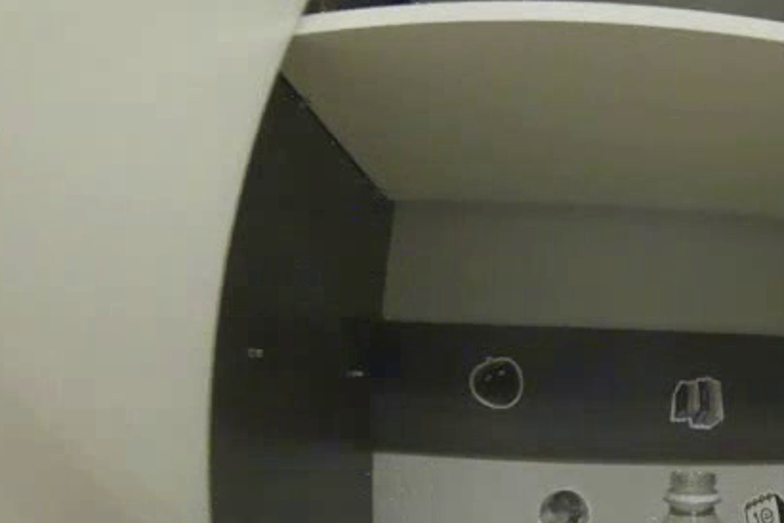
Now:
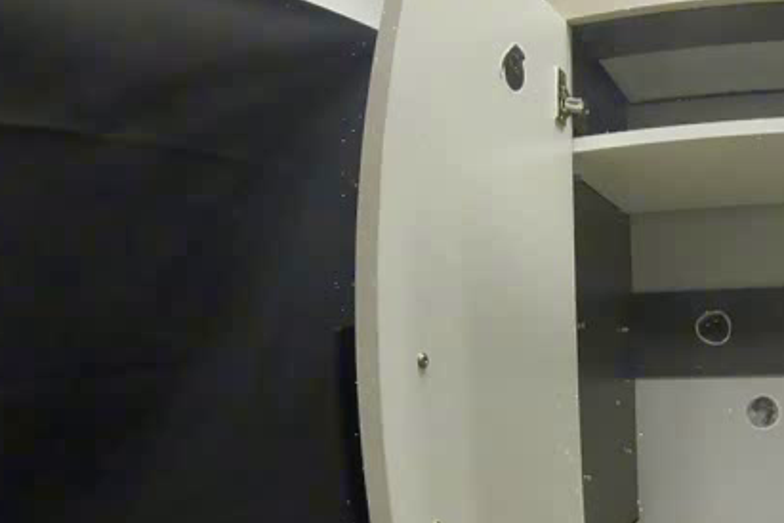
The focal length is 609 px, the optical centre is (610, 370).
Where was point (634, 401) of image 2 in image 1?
[370, 486]
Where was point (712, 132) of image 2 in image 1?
[551, 18]
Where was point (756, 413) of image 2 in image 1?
[554, 514]
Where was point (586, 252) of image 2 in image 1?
[292, 230]
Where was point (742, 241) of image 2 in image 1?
[553, 255]
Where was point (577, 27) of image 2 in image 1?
out of view
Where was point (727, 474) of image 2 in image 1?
out of view
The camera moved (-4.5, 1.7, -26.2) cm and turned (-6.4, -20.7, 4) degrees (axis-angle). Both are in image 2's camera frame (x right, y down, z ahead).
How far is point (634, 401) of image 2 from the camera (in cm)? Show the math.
In image 1: (370, 486)
Lens distortion: too large to triangulate
Depth by eye ≈ 76.9 cm
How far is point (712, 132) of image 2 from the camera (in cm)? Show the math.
In image 1: (551, 18)
Lens distortion: too large to triangulate
Depth by eye ≈ 47.7 cm
